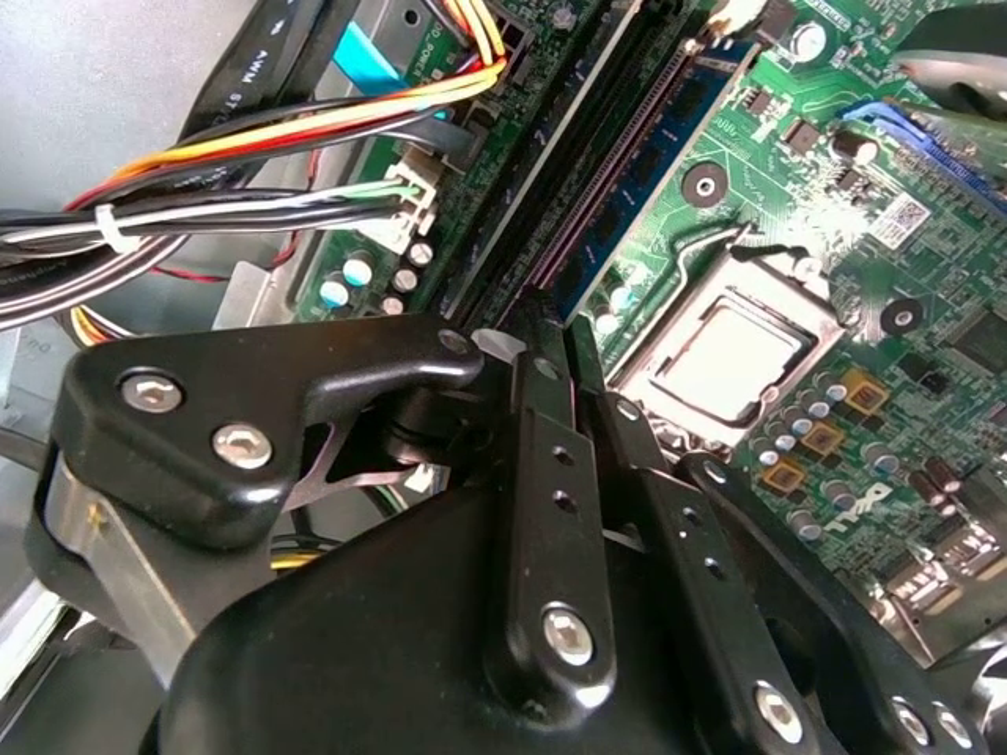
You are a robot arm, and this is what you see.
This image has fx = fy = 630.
Please work out how wide the square silver processor socket is.
A. 9.6 cm
B. 5.5 cm
Answer: B
How far does the camera sit from the square silver processor socket?
A. 119.0 cm
B. 63.8 cm
C. 18.3 cm
D. 34.2 cm
Answer: C
